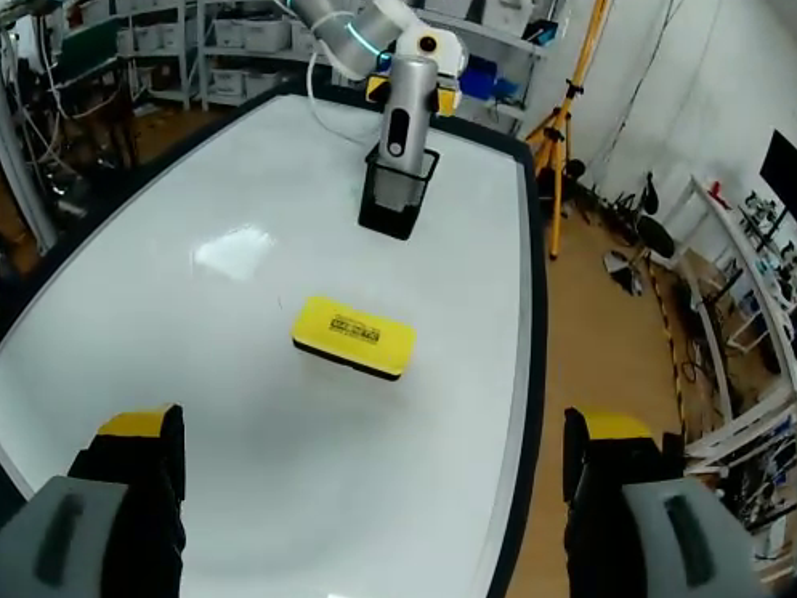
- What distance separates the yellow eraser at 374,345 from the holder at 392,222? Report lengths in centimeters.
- Just about 18.1 cm.
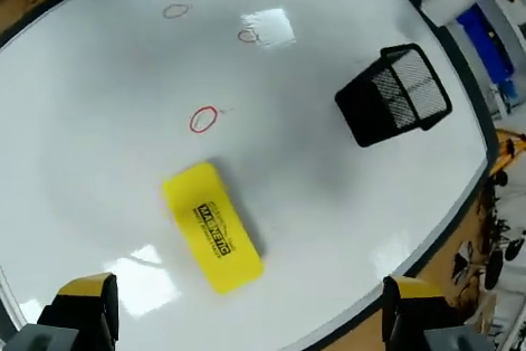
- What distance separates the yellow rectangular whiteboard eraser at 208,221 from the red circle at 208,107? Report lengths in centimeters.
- Just about 11.2 cm.
